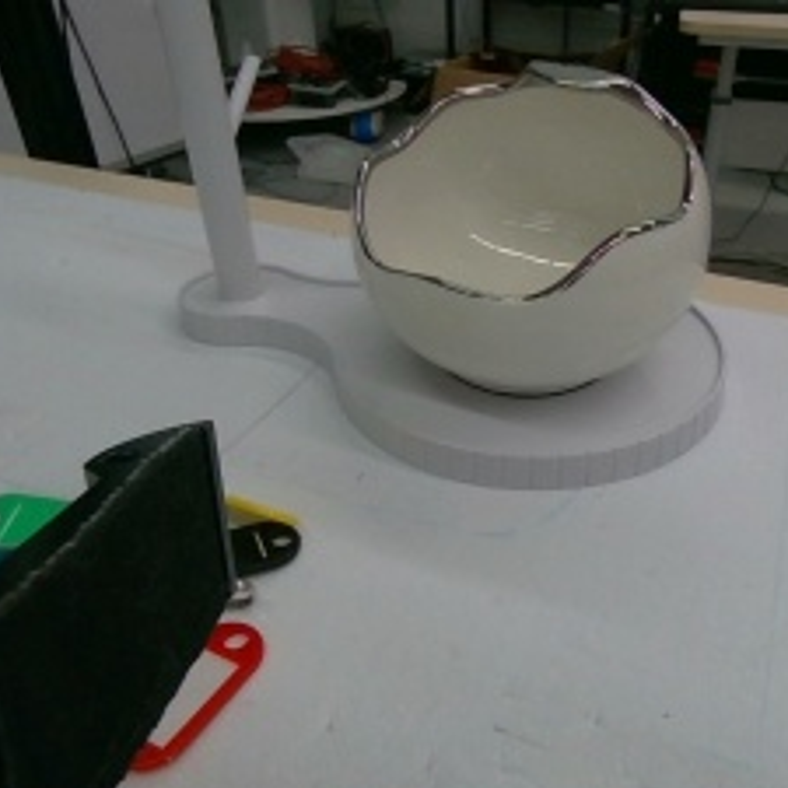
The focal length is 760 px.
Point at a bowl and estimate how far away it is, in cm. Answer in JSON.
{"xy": [527, 236], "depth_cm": 33.1}
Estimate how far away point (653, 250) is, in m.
0.245
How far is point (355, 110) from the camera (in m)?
2.679
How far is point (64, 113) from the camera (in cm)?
121.6
